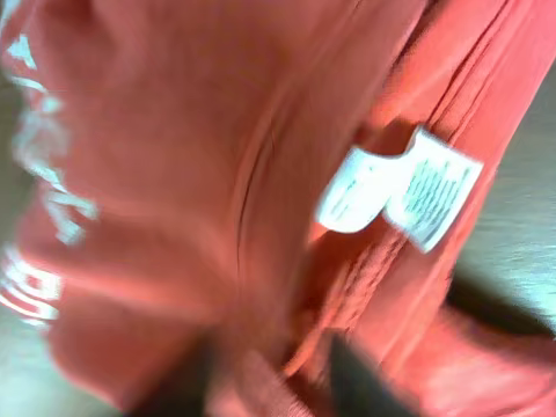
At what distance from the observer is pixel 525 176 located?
150 mm

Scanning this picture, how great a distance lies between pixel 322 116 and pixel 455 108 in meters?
0.040

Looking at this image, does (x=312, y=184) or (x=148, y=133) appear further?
(x=148, y=133)

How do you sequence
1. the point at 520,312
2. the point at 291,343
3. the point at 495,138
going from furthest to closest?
1. the point at 520,312
2. the point at 291,343
3. the point at 495,138

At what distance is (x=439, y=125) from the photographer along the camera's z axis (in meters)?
0.115

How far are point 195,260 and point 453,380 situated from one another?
116 mm

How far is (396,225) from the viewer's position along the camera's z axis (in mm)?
127

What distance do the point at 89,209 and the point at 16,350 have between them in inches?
8.57

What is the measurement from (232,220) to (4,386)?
31.8 cm

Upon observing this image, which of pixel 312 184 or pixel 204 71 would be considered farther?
pixel 204 71

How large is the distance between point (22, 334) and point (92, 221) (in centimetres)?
19.4

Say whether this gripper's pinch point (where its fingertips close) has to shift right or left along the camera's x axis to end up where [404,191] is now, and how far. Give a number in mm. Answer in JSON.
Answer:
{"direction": "right", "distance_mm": 44}

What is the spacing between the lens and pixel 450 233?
0.121 m

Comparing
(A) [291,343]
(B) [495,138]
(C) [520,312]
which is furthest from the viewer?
(C) [520,312]

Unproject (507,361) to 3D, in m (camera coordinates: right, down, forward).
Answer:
(0.091, 0.060, 0.150)

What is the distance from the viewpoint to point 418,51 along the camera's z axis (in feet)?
0.359

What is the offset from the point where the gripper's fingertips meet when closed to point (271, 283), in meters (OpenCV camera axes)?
(0.000, -0.006, 0.048)

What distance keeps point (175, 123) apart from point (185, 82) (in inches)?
0.71

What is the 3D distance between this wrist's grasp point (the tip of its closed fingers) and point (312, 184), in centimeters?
5.5

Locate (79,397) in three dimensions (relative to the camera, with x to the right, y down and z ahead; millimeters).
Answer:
(-157, 149, 290)

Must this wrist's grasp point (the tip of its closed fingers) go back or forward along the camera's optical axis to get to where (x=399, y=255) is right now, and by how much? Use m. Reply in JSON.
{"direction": "forward", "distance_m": 0.034}

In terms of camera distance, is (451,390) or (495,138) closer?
(495,138)

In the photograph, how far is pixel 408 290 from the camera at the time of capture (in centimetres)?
13.0

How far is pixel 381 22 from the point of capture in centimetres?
11.3

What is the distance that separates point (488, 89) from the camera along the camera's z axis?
0.111 metres

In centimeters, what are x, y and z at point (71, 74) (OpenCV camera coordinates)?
(-9.7, -6.3, 17.1)

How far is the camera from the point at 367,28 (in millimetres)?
115
